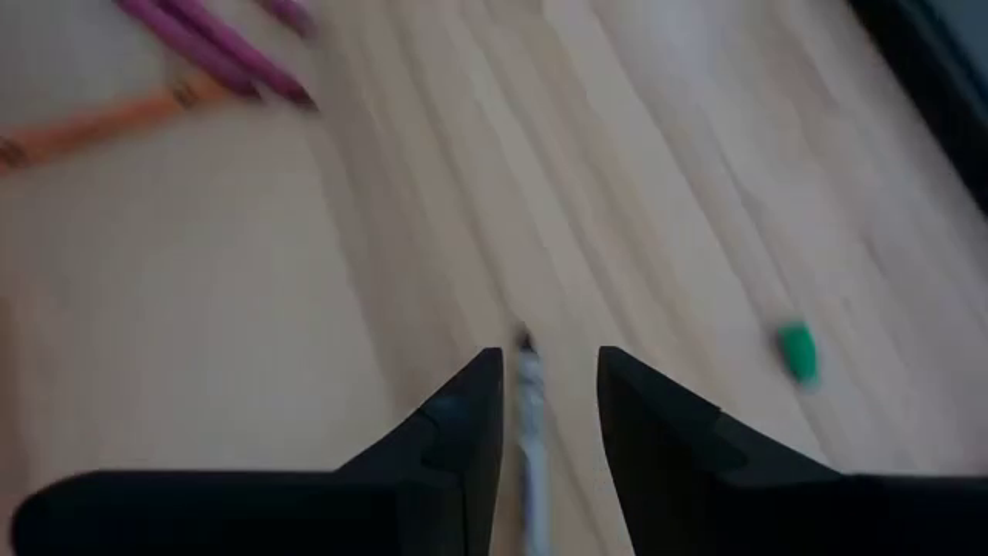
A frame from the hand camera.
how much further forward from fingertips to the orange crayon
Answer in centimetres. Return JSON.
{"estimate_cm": 8.8}
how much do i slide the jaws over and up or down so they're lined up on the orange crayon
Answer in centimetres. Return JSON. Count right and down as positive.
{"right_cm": -17.9, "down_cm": -3.8}
